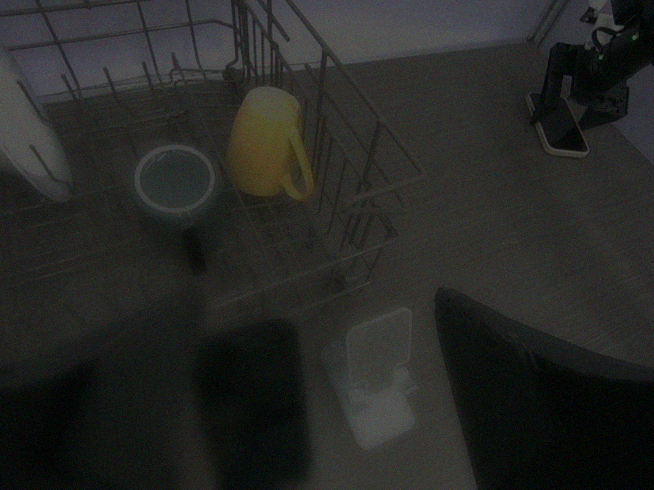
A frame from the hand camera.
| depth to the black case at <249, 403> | 0.281 metres |
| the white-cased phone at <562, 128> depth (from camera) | 0.686 metres |
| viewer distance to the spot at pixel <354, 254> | 0.308 metres |
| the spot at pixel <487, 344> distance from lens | 0.102 metres |
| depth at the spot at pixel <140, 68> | 0.583 metres |
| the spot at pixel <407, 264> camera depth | 0.510 metres |
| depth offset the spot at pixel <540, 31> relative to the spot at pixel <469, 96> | 0.143 metres |
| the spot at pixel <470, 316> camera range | 0.114 metres |
